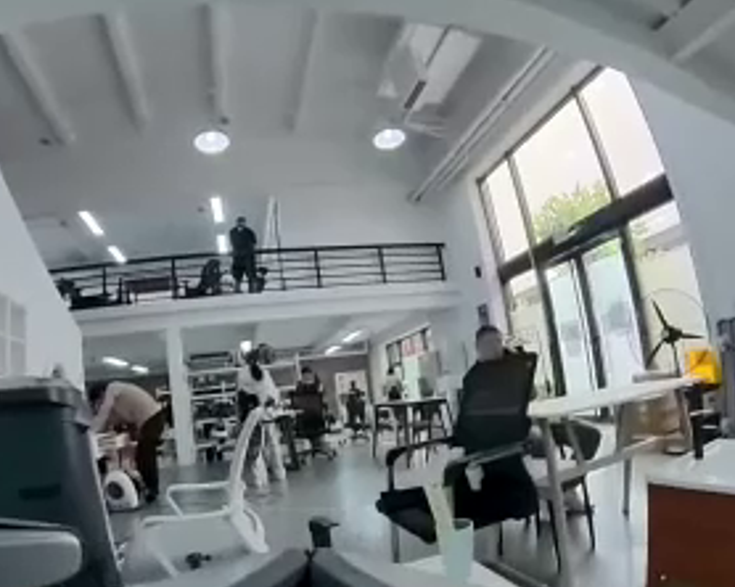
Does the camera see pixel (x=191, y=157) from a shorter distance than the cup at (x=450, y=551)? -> no
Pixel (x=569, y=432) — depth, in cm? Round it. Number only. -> 163
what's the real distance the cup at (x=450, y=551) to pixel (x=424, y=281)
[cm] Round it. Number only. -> 697
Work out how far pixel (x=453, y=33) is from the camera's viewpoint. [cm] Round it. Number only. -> 490
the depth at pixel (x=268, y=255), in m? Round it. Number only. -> 7.08
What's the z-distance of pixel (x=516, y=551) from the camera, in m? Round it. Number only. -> 1.74
